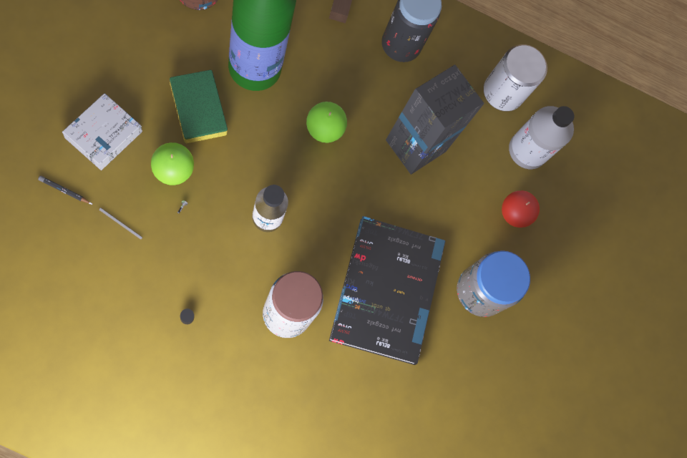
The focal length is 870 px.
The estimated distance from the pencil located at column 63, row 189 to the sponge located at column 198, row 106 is 0.24 m.
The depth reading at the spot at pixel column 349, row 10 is 1.50 m.
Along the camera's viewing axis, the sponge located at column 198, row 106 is 1.38 m out.
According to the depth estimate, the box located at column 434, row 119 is 1.25 m from the camera.
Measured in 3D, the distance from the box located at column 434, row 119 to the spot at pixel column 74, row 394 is 0.65 m.
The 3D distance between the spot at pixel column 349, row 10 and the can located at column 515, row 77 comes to 0.32 m.
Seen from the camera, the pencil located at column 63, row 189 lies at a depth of 1.33 m.
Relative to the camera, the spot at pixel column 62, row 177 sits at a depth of 1.34 m.
